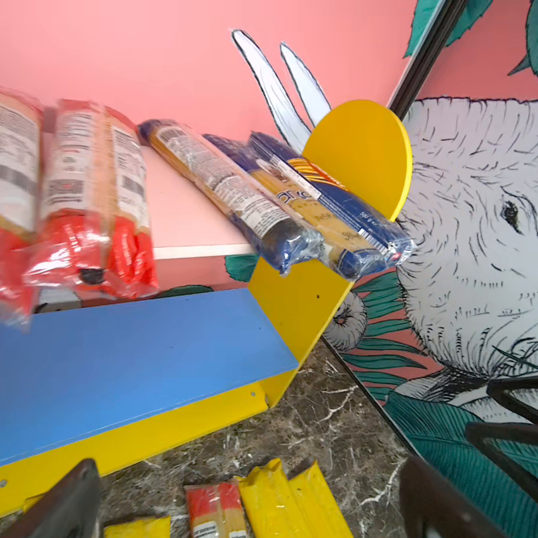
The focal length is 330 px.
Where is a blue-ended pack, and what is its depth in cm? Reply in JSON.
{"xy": [360, 216], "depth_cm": 38.7}
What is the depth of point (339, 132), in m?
0.490
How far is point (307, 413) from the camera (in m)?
0.721
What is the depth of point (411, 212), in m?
0.762
